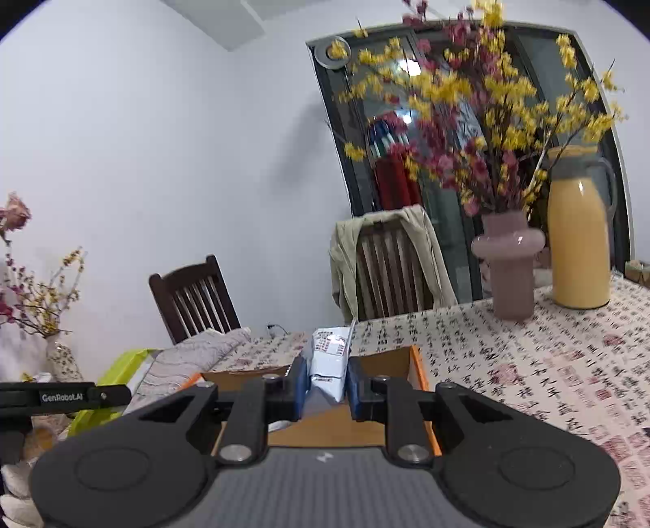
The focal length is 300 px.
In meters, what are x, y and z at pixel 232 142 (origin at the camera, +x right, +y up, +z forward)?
(-0.591, 0.954, 1.683)

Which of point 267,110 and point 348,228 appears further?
point 267,110

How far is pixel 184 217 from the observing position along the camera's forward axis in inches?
45.87

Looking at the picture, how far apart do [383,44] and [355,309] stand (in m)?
1.923

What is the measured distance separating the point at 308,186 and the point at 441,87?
1721 millimetres

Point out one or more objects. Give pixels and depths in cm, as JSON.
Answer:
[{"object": "silver packet", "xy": [330, 366], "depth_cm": 13.1}, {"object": "printed tablecloth", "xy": [528, 366], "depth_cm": 34.5}]

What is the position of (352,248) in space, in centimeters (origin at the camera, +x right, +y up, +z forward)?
(12.0, 20.6, 137.9)

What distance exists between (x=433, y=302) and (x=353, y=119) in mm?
1362

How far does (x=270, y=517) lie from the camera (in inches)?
1.52

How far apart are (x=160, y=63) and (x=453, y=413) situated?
1.724 m

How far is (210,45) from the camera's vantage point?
1.464m

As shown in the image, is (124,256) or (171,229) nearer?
(124,256)

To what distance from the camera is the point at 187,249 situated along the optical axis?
1159mm

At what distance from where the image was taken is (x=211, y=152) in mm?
1429

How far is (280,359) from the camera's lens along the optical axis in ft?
1.961

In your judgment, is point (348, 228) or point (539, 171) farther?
point (348, 228)

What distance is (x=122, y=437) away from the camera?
5.2cm

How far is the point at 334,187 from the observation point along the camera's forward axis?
1.901 metres
